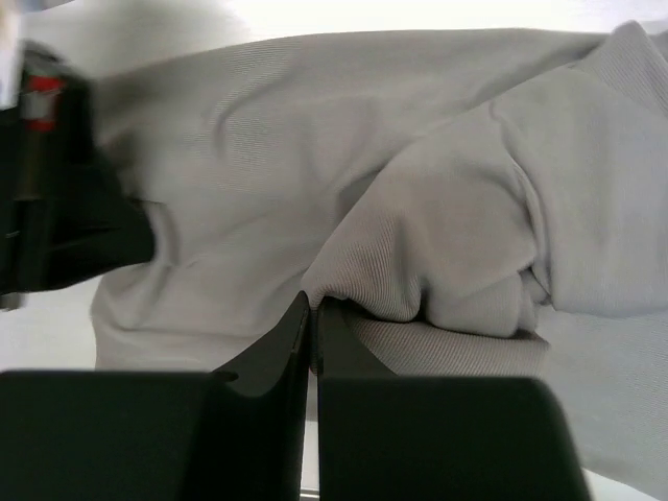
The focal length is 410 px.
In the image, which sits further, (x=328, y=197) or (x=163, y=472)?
(x=328, y=197)

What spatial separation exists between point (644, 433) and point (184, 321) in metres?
0.261

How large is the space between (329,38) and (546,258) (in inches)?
5.70

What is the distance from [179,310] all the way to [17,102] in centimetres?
14.3

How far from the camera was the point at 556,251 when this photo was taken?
164mm

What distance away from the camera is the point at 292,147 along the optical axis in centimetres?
21.5

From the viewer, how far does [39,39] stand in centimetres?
22.3

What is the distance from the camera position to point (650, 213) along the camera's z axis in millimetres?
160

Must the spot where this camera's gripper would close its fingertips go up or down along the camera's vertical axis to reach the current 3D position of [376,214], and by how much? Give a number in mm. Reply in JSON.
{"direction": "up", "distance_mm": 32}

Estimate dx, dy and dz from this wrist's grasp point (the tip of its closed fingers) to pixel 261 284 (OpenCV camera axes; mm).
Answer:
(-36, -1, 88)

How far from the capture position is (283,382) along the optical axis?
74 mm

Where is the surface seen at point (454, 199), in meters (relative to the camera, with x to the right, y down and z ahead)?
(0.048, -0.023, 0.162)

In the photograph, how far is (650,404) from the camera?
7.90 inches

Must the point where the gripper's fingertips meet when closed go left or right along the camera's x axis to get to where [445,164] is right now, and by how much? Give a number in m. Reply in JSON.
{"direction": "right", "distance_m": 0.051}

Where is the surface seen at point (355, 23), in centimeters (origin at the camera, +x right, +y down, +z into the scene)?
(1.0, -11.6, 20.2)

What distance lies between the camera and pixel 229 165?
22.2 cm

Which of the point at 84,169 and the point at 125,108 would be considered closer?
the point at 84,169

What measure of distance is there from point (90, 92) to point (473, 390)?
19.4 centimetres

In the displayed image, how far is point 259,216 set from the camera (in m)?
0.231

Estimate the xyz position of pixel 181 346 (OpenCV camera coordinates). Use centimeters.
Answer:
(-9.7, 5.7, 25.9)

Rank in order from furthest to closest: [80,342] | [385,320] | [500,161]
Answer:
[80,342] → [500,161] → [385,320]

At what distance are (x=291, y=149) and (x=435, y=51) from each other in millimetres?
85

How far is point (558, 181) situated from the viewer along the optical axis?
0.164 metres

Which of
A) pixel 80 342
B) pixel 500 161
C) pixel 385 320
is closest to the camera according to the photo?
pixel 385 320

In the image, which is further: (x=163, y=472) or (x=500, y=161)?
(x=500, y=161)

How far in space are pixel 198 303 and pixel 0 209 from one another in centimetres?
11.7

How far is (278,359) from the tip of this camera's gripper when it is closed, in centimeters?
6.4
